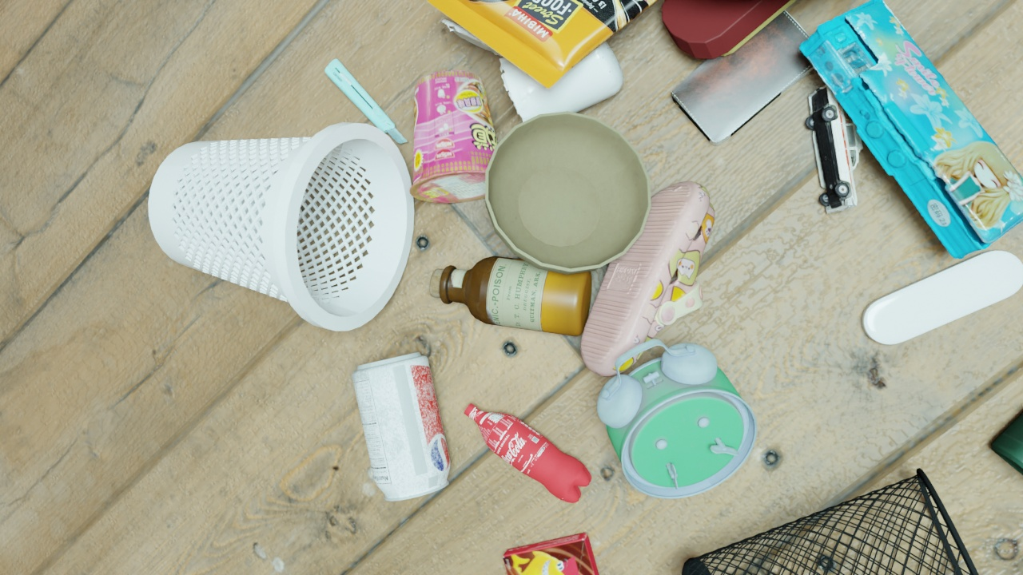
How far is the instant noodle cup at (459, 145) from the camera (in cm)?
72.4
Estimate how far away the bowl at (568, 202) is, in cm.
68.0
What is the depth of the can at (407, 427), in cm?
74.1
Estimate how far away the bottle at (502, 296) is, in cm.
71.9
